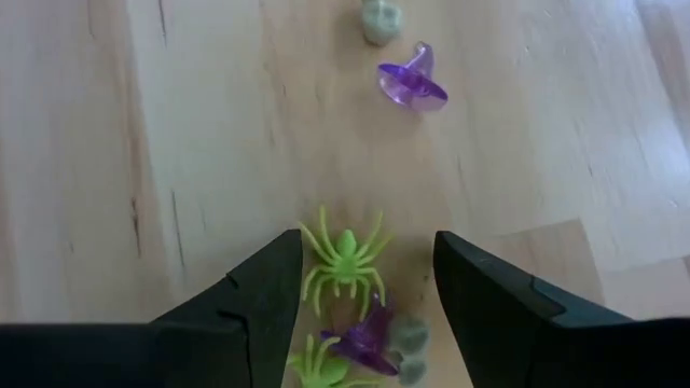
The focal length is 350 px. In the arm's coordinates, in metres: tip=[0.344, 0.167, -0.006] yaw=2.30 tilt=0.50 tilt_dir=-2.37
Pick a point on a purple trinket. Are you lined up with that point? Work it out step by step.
Purple trinket: at (412, 84)
Spot straight below the gripper: (376, 251)
Error right in the image ≈ 0.013 m
Error up in the image ≈ 0.055 m
Image right, in the arm's axes = (cos(yaw), sin(yaw)) = (cos(2.30), sin(2.30)) = (-0.666, 0.746)
Image up, in the arm's axes = (-sin(yaw), cos(yaw)) = (-0.746, -0.666)
Move = error right · image right + error up · image up = 0.013 · (-0.666, 0.746) + 0.055 · (-0.746, -0.666) = (-0.050, -0.027) m
Target = tip + move = (0.344, 0.167) + (-0.050, -0.027) = (0.294, 0.140) m
Distance to move = √((-0.050)² + (-0.027)²) = 0.057 m
Lined up (within 0.02 m)? 0.057 ≥ 0.02, so no
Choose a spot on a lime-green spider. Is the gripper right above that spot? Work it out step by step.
Lime-green spider: at (345, 264)
Spot straight below the gripper: (376, 251)
Error right in the image ≈ -0.010 m
Error up in the image ≈ -0.003 m
Image right, in the arm's axes = (cos(yaw), sin(yaw)) = (cos(2.30), sin(2.30)) = (-0.666, 0.746)
Image up, in the arm's axes = (-sin(yaw), cos(yaw)) = (-0.746, -0.666)
Move = error right · image right + error up · image up = -0.010 · (-0.666, 0.746) + (-0.003) · (-0.746, -0.666) = (0.009, -0.005) m
Target = tip + move = (0.344, 0.167) + (0.009, -0.005) = (0.353, 0.162) m
Distance to move = √(0.009² + (-0.005)²) = 0.010 m
Lined up (within 0.02 m)? 0.010 < 0.02, so yes
